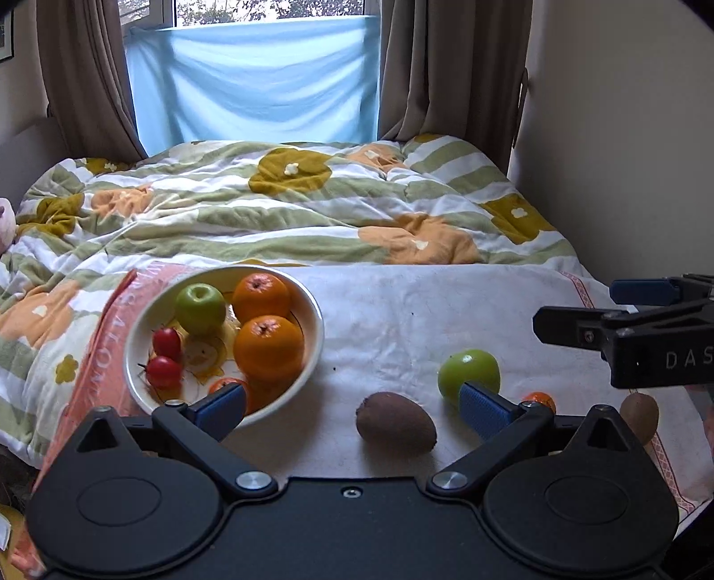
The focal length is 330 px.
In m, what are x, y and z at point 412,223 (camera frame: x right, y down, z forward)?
(0.154, -0.220, 0.823)

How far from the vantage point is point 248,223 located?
798 mm

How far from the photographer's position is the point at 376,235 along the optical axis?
75.8cm

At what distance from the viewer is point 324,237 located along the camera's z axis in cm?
74.5

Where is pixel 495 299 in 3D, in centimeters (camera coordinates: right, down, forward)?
(18.0, -1.4, 39.1)

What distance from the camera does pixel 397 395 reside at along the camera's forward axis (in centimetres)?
26.2

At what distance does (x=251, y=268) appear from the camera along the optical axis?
0.355m

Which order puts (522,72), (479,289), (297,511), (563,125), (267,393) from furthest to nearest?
(522,72) > (563,125) > (479,289) > (267,393) > (297,511)

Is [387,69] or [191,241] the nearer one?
[191,241]

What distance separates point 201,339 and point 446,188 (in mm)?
796

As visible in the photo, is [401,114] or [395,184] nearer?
[395,184]

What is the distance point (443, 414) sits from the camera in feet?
0.921

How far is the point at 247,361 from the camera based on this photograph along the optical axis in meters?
0.262

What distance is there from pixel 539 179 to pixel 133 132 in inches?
70.36

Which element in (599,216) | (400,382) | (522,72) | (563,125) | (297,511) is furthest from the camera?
(522,72)

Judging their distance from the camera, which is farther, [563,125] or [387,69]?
[387,69]

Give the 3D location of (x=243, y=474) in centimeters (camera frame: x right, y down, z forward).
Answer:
(-2.4, 3.6, 6.4)

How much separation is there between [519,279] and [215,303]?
385 millimetres

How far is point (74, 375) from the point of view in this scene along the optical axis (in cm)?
47.2

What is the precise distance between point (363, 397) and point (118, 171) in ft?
4.442

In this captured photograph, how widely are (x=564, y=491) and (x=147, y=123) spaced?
5.917ft

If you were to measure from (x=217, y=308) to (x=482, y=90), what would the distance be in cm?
138.7

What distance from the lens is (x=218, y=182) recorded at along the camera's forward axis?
928 mm
